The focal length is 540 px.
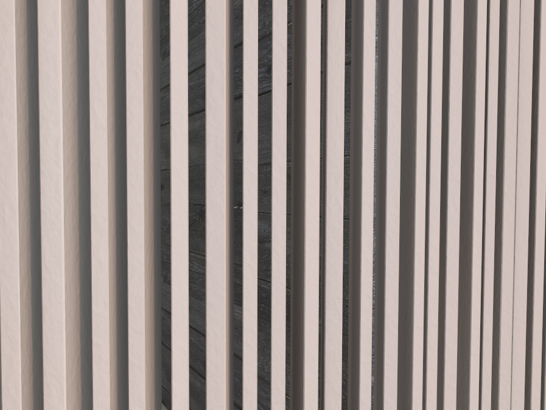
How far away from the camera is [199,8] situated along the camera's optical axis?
6.63 ft

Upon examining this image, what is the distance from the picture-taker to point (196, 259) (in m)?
2.08

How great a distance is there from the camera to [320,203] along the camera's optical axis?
4.29 feet

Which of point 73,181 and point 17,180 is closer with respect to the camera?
point 17,180

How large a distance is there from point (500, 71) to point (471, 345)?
11.9 inches

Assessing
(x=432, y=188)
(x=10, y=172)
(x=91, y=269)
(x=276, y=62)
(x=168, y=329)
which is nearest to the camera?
(x=10, y=172)

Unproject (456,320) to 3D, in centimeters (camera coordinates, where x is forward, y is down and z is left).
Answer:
(56, 12, -19)

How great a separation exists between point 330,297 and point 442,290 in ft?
0.50

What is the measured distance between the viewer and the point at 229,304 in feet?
1.51

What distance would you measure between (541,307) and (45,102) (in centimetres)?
56

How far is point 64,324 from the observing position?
376 millimetres

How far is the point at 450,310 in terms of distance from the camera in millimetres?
558

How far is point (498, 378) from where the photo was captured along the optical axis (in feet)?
1.97

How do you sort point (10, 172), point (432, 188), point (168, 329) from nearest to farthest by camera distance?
point (10, 172) < point (432, 188) < point (168, 329)

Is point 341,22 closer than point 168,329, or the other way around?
point 341,22

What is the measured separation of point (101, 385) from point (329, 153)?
0.26m

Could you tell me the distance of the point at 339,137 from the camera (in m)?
0.48

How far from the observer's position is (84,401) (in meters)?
0.41

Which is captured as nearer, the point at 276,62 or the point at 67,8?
the point at 67,8

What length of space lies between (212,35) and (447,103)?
0.26 meters

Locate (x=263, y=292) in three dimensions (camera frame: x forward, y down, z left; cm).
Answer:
(158, 26, 3)

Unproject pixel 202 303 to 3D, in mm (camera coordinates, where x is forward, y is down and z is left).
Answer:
(2034, 369, 265)

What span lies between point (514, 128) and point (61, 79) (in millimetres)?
463
